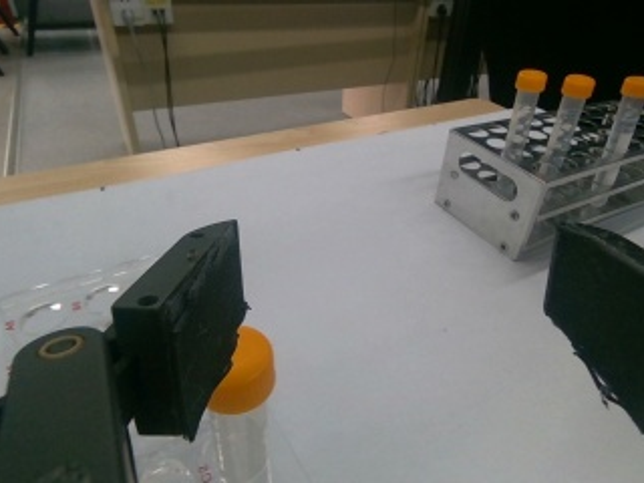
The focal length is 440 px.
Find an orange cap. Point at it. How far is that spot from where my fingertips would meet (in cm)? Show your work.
Where the fingertips would meet: pixel (388, 248), depth ≈ 11.2 cm
Orange cap: pixel (244, 387), depth ≈ 10.6 cm
Ahead = object depth - fingertip depth = 10.6 - 11.2 = -0.6 cm
Right of the fingertips ≈ -3.5 cm
Down from the fingertips ≈ 3.4 cm
Straight-line distance = √(ahead² + right² + down²) = √((-0.6)² + (-3.5)² + 3.4²) = 4.9 cm
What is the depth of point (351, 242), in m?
0.359
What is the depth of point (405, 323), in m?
0.290
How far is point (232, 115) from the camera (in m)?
2.343
